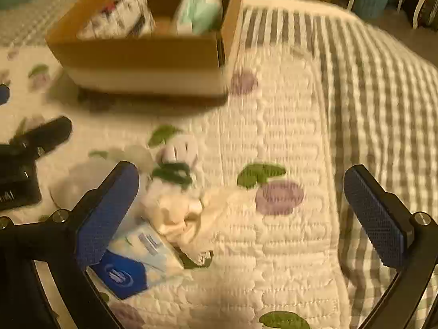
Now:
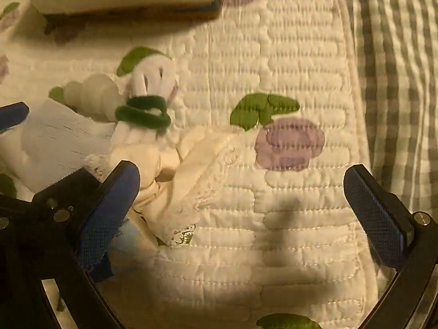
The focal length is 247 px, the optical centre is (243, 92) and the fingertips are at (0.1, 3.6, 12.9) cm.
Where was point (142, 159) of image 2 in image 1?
[178, 206]
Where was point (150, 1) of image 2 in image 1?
[174, 92]
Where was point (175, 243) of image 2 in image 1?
[198, 265]
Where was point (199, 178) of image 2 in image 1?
[216, 219]
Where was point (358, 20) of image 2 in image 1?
[332, 102]
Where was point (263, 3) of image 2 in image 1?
[259, 93]
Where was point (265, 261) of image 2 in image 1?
[264, 277]
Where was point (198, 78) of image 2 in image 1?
[212, 151]
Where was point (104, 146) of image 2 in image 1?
[143, 194]
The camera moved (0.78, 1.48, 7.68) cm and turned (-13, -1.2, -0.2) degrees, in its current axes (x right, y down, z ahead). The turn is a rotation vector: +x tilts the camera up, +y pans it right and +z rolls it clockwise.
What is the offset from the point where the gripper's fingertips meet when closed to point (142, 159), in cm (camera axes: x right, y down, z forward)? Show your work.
Match in image 1: (178, 206)
Lens distortion: noticeable, but triangulation still works here
With the camera's turn undone = (178, 206) rotated by (13, 1.2, 0.2) degrees = (188, 143)
Disparity in x = 188 - 142 = 46 px
Pixels from centre = 188 - 243 = -55 px
Depth = (focal length * move right - pixels from centre * move ahead) / disparity = (247 * 0.78 - (-55) * 7.68) / 46 = (192.66 - (-422.4)) / 46 = 615.06 / 46 = 13.4 cm
Right of the camera: about -5.9 cm
Down from the camera: about 4.0 cm
Offset = (right, down, depth) - fingertips = (-5.9, 4.0, 13.4) - (0.1, 3.6, 12.9) = (-6.0, 0.4, 0.5) cm
Between the fingers? no
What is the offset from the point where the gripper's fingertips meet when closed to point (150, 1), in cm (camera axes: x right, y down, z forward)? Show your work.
Match in image 1: (174, 92)
Lens distortion: too large to triangulate
Estimated depth: about 19.0 cm
Right of the camera: about -7.9 cm
Down from the camera: about -7.7 cm
Offset = (right, down, depth) - fingertips = (-7.9, -7.7, 19.0) - (0.1, 3.6, 12.9) = (-8.0, -11.3, 6.1) cm
Between the fingers? no
